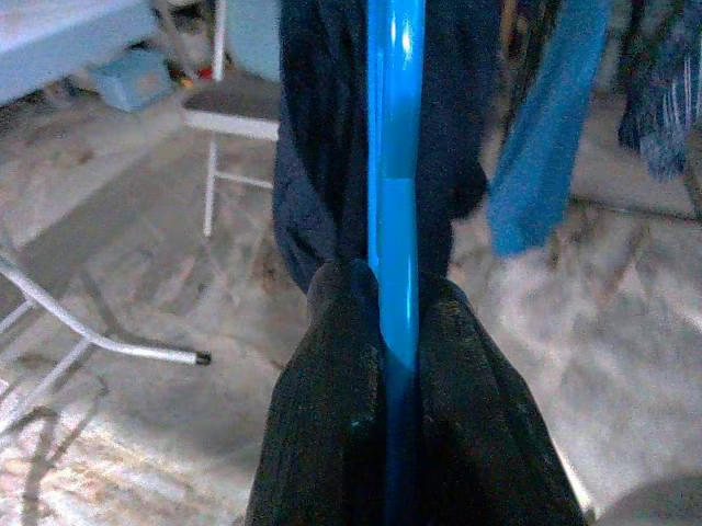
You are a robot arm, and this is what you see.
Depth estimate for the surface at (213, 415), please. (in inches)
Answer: 36.3 in.
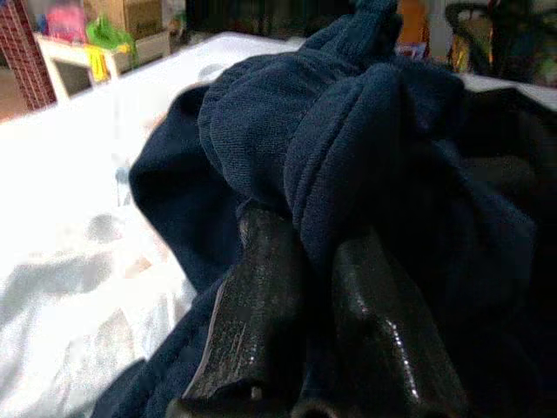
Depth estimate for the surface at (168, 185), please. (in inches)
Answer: 4.8 in.
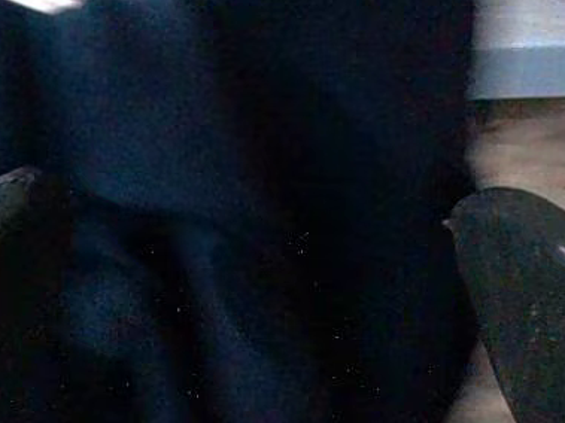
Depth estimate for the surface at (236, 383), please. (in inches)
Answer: 4.3 in.
